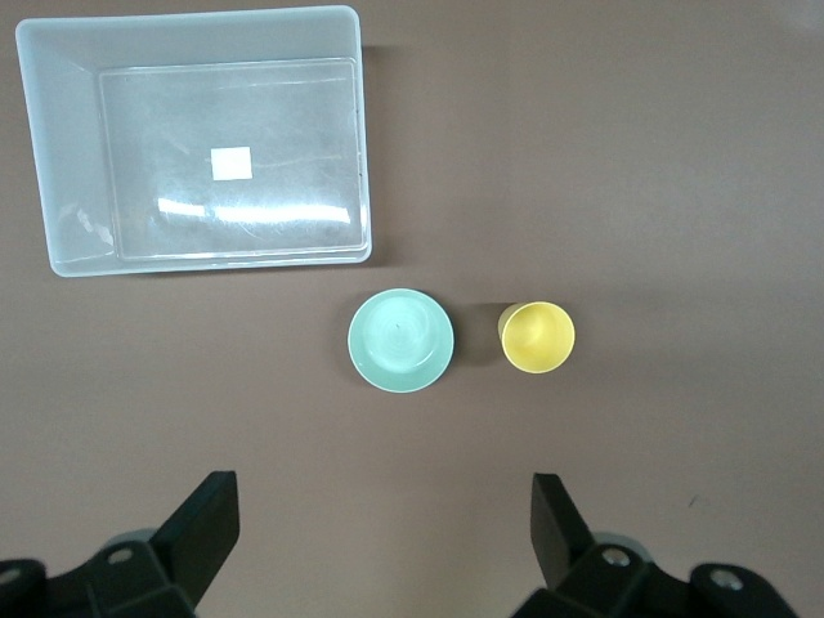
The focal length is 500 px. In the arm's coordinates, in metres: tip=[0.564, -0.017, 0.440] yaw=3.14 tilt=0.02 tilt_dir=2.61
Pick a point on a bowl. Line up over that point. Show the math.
Bowl: at (401, 340)
Going straight down, the gripper lands at: (402, 330)
Gap right in the image ≈ -0.003 m
Gap up in the image ≈ -0.012 m
Image right, in the arm's axes = (cos(yaw), sin(yaw)) = (cos(3.14), sin(3.14)) = (-1.000, 0.002)
Image up, in the arm's axes = (-sin(yaw), cos(yaw)) = (-0.002, -1.000)
Move = gap right × image right + gap up × image up = -0.003 × (-1.000, 0.002) + (-0.012) × (-0.002, -1.000) = (0.003, 0.012) m
Goal = tip + move = (0.564, -0.017) + (0.003, 0.012) = (0.567, -0.005) m
Distance to move = √(0.003² + 0.012²) = 0.012 m
Lined up before the move (within 0.02 m)? 0.012 < 0.02, so yes
